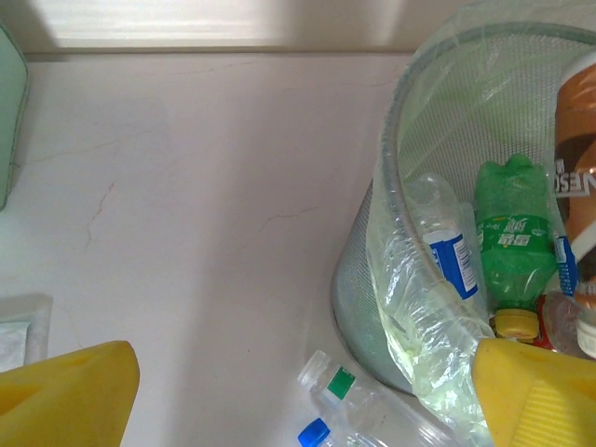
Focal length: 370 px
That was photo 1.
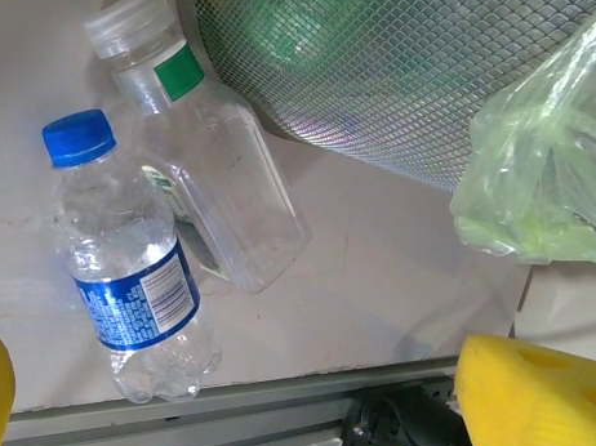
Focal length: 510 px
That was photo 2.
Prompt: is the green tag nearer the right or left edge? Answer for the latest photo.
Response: left

